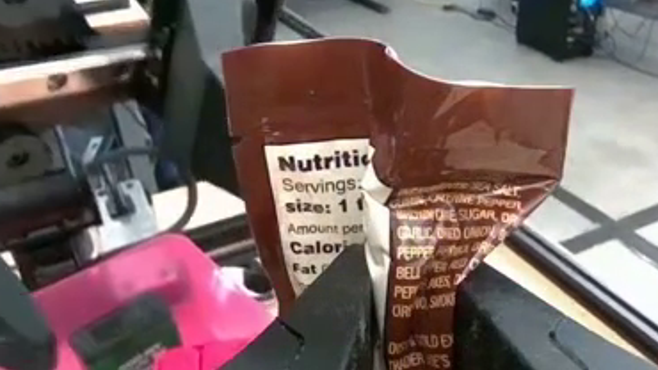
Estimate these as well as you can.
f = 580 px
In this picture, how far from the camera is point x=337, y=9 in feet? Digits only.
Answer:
15.2
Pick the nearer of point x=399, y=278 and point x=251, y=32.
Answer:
point x=399, y=278
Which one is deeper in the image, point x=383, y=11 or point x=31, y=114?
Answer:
point x=383, y=11
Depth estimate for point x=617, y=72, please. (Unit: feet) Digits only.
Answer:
10.2
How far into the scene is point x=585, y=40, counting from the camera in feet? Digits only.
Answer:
10.9
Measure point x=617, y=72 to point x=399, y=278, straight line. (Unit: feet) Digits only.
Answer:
11.4
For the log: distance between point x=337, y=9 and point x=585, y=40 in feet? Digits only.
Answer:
6.7
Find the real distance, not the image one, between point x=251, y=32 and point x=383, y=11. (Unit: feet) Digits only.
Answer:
14.8
